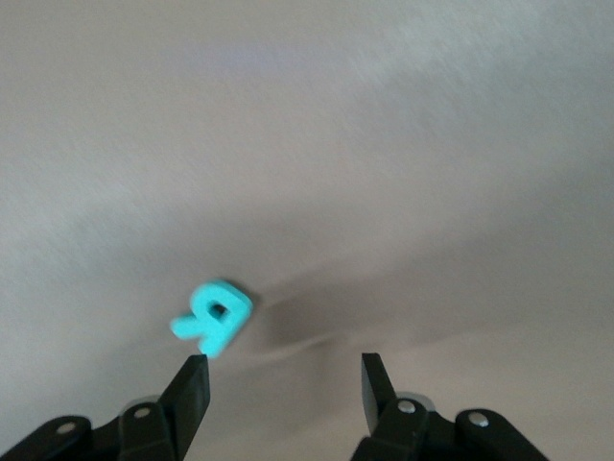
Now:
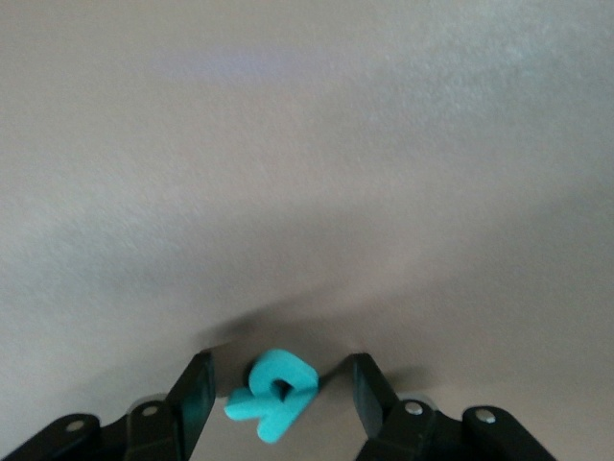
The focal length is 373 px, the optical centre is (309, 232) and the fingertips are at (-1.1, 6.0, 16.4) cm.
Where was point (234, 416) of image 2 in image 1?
[180, 334]
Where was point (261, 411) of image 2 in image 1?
[203, 331]
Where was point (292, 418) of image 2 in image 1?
[228, 336]
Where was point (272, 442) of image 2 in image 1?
[213, 357]
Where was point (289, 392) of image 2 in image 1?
[225, 314]
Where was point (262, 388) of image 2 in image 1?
[201, 309]
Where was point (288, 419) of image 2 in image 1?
[225, 337]
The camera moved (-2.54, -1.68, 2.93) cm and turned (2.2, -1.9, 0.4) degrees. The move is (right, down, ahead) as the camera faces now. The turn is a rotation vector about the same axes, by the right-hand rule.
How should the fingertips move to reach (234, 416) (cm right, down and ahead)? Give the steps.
Match in image 1: (180, 334)
Lens distortion: small
With the camera's turn undone = (180, 334) rotated by (-2.2, 1.9, -0.4) degrees = (193, 349)
Disparity in y = 349 - 416 = -67 px
Pixels from centre = 349 - 232 = 117 px
Depth = (focal length × move down - pixels from centre × move ahead) / disparity = (373 × (-1.68) - 117 × 2.93) / (-67) = (-626.64 - 342.81) / (-67) = -969.45 / (-67) = 14.5 cm
Right of the camera = (x - centre x) × depth / focal length = (234 - 309) × 14.5 / 373 = -2.9 cm
Down from the camera = (y - centre y) × depth / focal length = (416 - 232) × 14.5 / 373 = 7.2 cm
From the fingertips = (right, down, depth) - fingertips = (-2.9, 7.2, 14.5) - (-1.1, 6.0, 16.4) = (-1.8, 1.2, -1.9) cm
Between the fingers? maybe
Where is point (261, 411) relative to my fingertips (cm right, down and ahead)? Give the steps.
Match in image 1: (203, 331)
Lens distortion: small
With the camera's turn undone = (203, 331) rotated by (-2.2, 1.9, -0.4) degrees = (216, 346)
Disparity in y = 346 - 411 = -65 px
Pixels from centre = 346 - 232 = 114 px
Depth = (focal length × move down - pixels from centre × move ahead) / disparity = (373 × (-1.68) - 114 × 2.93) / (-65) = (-626.64 - 334.02) / (-65) = -960.66 / (-65) = 14.8 cm
Right of the camera = (x - centre x) × depth / focal length = (261 - 309) × 14.8 / 373 = -1.9 cm
Down from the camera = (y - centre y) × depth / focal length = (411 - 232) × 14.8 / 373 = 7.1 cm
From the fingertips = (right, down, depth) - fingertips = (-1.9, 7.1, 14.8) - (-1.1, 6.0, 16.4) = (-0.8, 1.1, -1.6) cm
Between the fingers? maybe
